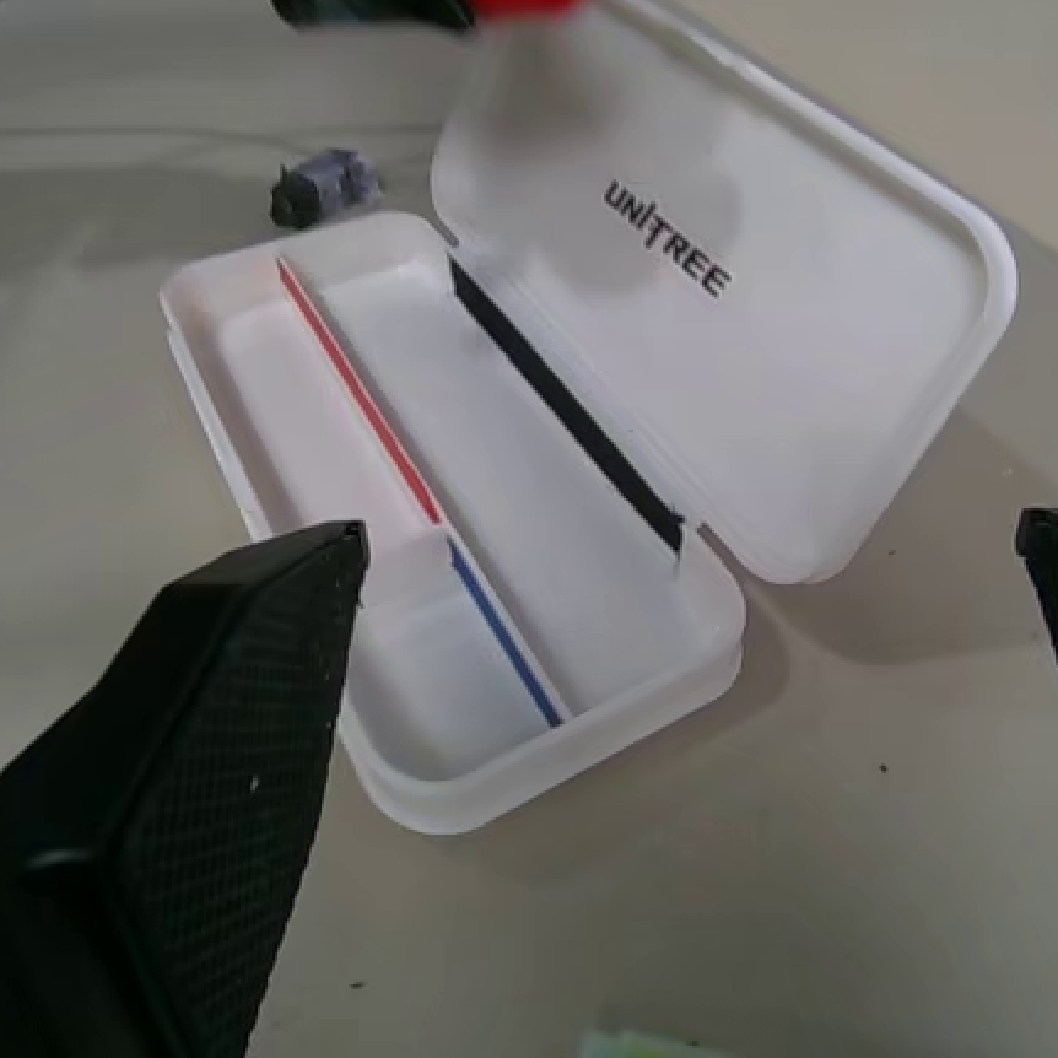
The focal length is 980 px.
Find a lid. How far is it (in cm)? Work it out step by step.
Location: (772, 308)
Opposite edges: (594, 409), (802, 96)
Size in pixels = sqrt((802 - 594)^2 + (409 - 96)^2) = 376 px
Real size: about 8.9 cm
Distance = focal length * real size / size in pixels = 980 * 8.9 / 376 = 23.2 cm
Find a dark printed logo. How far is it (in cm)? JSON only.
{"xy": [641, 212], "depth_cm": 24.5}
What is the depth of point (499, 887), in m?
0.18
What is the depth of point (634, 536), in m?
0.24
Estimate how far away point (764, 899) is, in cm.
17.9
